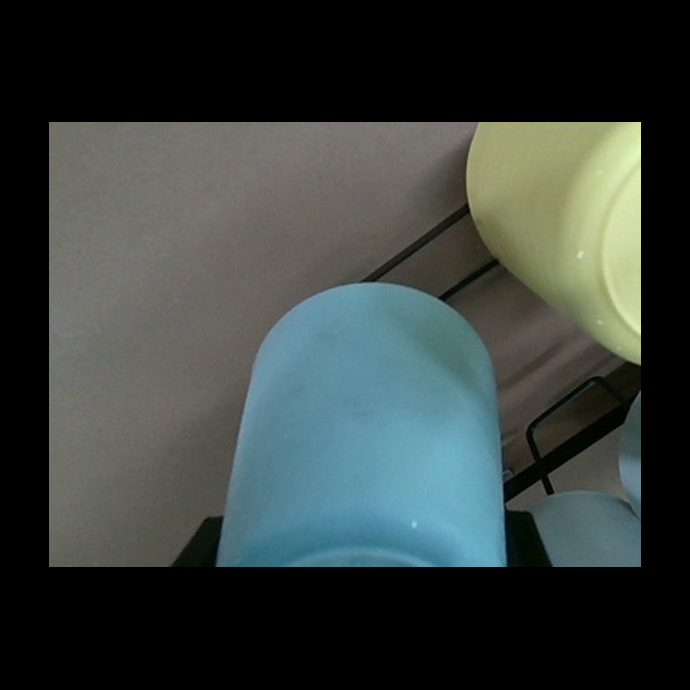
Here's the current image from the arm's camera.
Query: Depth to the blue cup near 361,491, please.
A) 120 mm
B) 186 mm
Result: A)
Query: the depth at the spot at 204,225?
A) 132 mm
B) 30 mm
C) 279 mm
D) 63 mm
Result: C)
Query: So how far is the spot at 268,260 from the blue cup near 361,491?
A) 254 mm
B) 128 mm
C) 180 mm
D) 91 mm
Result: C)
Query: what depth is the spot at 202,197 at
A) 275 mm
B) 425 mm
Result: A)
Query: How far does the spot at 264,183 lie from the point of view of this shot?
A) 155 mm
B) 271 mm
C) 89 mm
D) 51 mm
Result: B)
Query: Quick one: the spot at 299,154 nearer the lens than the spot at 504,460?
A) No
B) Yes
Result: B)
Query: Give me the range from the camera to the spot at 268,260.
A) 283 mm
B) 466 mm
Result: A)
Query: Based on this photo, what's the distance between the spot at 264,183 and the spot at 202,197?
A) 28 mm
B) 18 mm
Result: A)
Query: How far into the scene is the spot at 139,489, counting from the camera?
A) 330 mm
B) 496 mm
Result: A)
